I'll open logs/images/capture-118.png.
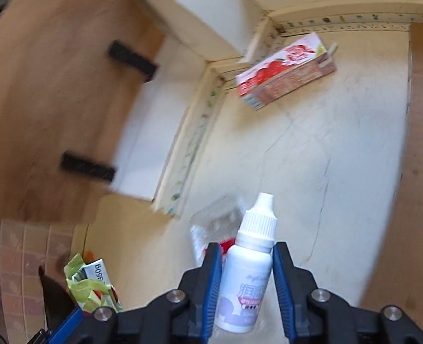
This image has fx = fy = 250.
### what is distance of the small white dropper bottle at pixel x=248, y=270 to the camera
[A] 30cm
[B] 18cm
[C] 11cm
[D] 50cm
C

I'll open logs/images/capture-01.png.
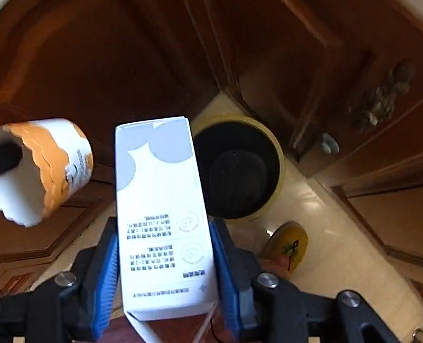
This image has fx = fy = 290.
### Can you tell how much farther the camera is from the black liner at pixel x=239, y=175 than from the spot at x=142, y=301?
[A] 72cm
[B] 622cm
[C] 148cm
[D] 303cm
A

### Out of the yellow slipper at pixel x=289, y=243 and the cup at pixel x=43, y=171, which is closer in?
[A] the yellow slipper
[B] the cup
B

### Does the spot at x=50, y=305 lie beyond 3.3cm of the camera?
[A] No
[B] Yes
B

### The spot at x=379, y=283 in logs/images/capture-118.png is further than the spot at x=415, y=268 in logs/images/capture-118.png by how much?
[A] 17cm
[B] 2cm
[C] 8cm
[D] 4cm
B

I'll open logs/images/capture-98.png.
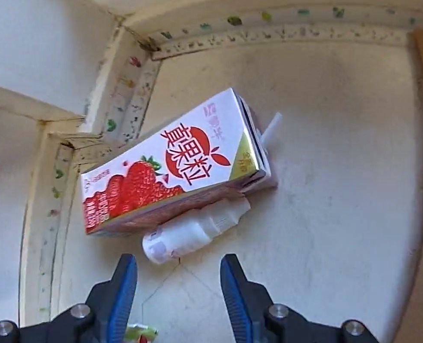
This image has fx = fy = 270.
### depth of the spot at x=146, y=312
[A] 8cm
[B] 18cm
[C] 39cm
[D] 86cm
B

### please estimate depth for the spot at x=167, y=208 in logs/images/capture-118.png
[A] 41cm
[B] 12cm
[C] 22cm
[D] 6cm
A

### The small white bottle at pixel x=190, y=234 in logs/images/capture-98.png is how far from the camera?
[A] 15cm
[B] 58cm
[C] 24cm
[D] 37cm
A

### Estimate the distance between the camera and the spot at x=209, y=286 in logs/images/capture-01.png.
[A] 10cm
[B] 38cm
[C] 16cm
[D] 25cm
A

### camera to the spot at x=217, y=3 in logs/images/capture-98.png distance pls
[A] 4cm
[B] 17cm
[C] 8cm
B

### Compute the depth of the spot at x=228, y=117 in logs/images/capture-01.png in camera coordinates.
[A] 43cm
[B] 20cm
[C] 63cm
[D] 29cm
C

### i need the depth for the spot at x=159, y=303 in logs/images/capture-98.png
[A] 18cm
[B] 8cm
A

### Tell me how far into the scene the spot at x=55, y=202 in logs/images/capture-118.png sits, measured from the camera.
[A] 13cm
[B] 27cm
B

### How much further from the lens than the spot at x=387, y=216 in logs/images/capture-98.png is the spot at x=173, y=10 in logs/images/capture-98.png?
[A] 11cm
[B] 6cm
B

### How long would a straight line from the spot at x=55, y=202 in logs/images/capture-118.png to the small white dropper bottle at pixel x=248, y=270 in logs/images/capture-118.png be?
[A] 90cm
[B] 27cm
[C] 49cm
B

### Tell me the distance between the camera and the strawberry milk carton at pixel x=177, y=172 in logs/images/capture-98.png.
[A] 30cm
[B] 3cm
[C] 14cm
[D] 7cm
C

